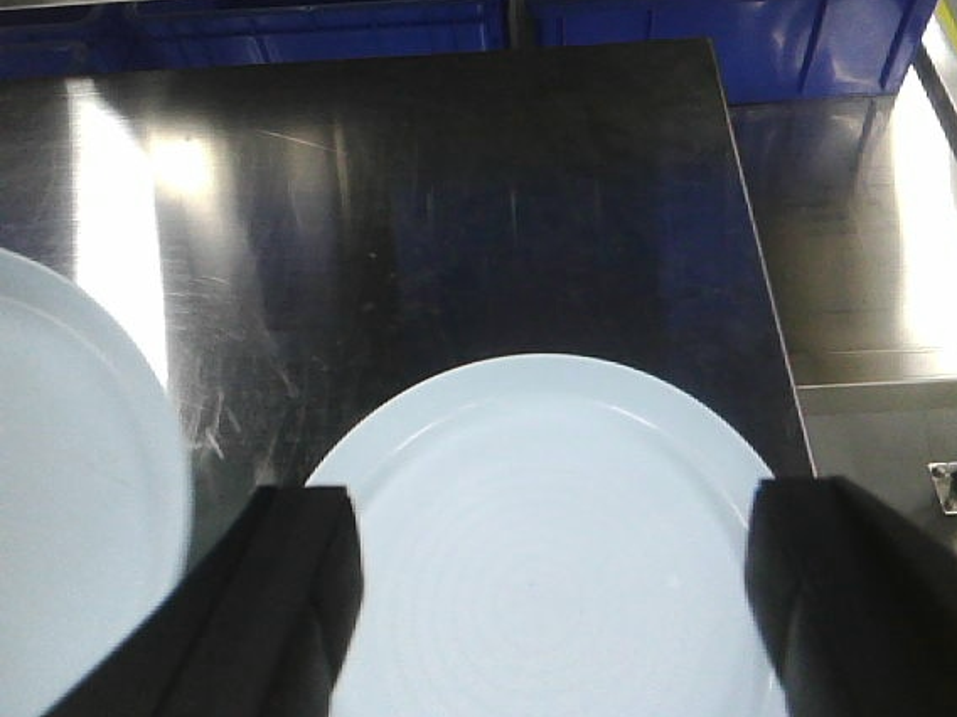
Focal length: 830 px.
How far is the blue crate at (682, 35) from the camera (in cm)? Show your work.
True size ≈ 46.0 cm
Opposite edges: (542, 45), (927, 20)
Size in pixels = sqrt((927 - 542)^2 + (45 - 20)^2) = 386 px
Depth = focal length * true size / size in pixels = 830 * 46.0 / 386 = 98.9 cm
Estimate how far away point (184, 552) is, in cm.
30.8
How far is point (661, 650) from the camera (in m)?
0.278
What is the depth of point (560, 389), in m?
0.330
